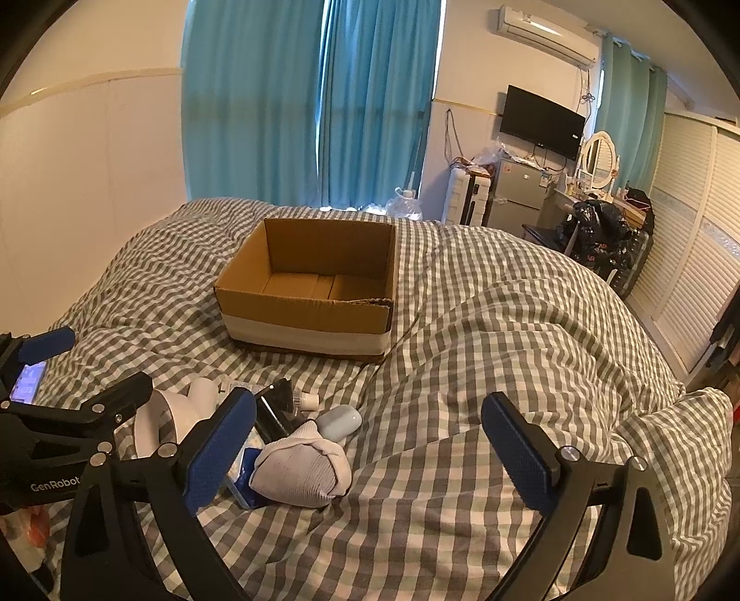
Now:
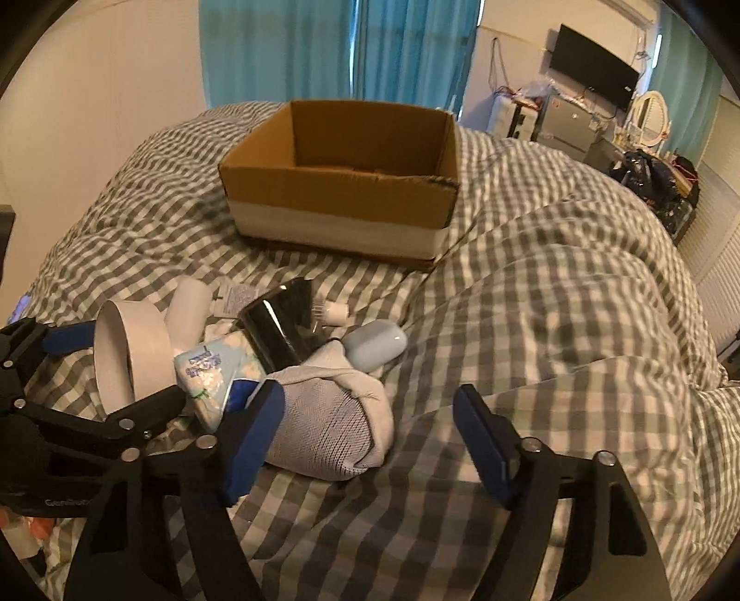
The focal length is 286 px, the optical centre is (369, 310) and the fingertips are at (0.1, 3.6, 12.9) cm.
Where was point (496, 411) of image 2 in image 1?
[413, 458]
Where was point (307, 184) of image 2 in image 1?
[282, 306]
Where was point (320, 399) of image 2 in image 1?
[303, 457]
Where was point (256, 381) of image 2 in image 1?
[260, 449]
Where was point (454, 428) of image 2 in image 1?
[387, 470]
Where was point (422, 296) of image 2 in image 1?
[374, 384]
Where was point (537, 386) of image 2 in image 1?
[440, 441]
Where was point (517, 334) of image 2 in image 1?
[434, 409]
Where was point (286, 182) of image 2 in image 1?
[266, 304]
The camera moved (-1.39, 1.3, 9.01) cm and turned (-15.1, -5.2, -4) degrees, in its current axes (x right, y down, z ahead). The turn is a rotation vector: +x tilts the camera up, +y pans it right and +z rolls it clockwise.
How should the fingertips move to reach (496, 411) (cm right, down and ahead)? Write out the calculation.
Match in image 1: (413, 458)
Lens distortion: too large to triangulate
Depth by eye ~ 11.6 cm
Right of the camera ~ 5.8 cm
Down from the camera ~ 4.6 cm
Offset = (right, down, depth) - fingertips = (5.8, 4.6, 11.6) - (0.1, 3.6, 12.9) = (5.7, 1.0, -1.3) cm
Would closing now pinch that exact spot? no
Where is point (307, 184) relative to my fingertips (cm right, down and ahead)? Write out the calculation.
Match in image 1: (282, 306)
Lens distortion: too large to triangulate
Depth by eye ~ 21.6 cm
Right of the camera ~ -5.1 cm
Down from the camera ~ -10.4 cm
Offset = (right, down, depth) - fingertips = (-5.1, -10.4, 21.6) - (0.1, 3.6, 12.9) = (-5.2, -14.0, 8.7) cm
Would closing now pinch that exact spot? no
